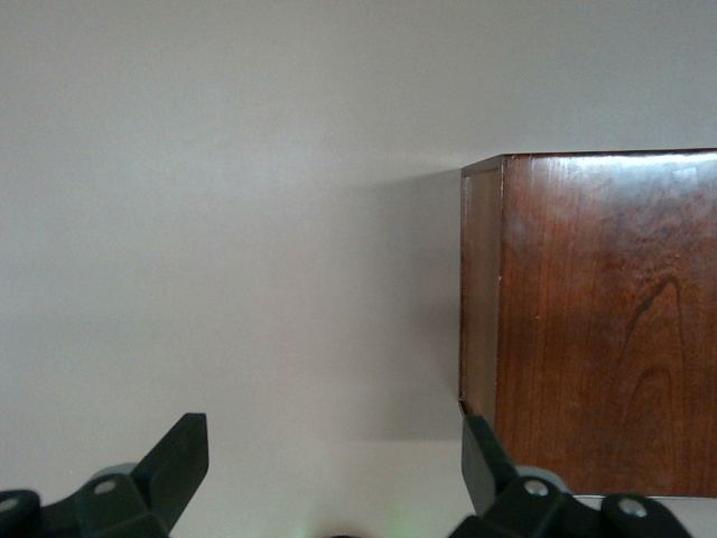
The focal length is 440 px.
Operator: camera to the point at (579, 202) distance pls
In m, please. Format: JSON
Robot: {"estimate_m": 0.39}
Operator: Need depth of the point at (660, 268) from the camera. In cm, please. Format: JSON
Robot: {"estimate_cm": 40}
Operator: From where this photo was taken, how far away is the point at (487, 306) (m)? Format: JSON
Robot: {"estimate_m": 0.45}
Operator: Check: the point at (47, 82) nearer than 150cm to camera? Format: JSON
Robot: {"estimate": true}
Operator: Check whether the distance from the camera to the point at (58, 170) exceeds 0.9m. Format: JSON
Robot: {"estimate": false}
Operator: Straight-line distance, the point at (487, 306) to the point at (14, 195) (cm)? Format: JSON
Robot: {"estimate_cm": 69}
